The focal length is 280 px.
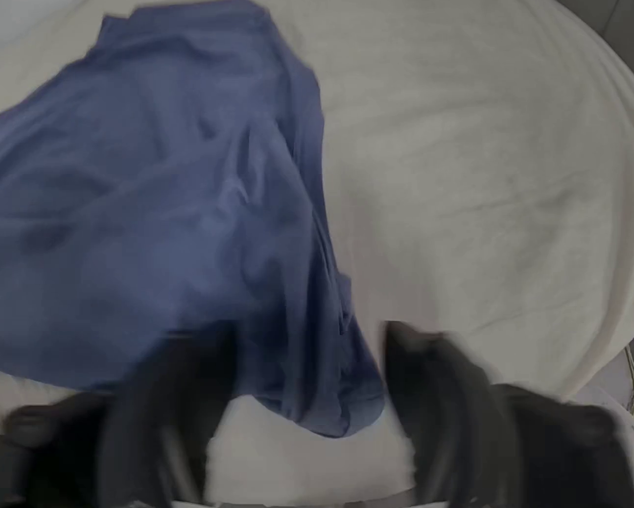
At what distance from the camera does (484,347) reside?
0.141 m

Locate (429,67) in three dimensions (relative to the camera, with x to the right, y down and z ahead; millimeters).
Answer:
(105, -164, 200)

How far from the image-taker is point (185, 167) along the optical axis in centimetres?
20.6

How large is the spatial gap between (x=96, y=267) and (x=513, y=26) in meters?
0.563

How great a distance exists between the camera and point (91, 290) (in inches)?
7.05

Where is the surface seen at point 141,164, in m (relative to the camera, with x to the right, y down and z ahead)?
(-0.162, -0.077, 0.212)

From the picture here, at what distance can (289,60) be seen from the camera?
0.755 feet

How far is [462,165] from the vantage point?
6.71 inches

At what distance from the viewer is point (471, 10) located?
239 mm

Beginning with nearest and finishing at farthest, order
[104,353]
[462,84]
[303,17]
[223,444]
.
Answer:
1. [223,444]
2. [104,353]
3. [462,84]
4. [303,17]

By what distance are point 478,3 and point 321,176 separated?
40.0 centimetres

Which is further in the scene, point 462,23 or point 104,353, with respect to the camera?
point 462,23

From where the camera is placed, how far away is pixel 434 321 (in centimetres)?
14.5

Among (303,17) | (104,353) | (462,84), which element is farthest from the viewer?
(303,17)

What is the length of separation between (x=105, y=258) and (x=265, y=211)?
0.470 ft

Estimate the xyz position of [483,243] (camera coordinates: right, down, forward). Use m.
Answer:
(0.104, -0.003, 0.155)

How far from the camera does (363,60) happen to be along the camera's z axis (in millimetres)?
202

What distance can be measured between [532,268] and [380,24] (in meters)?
0.274

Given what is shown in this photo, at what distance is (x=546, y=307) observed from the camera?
0.466 feet

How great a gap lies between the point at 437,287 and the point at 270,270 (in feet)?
0.345

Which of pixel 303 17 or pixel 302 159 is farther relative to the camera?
pixel 303 17

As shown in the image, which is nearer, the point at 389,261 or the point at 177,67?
the point at 389,261

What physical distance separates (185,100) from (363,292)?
247 mm
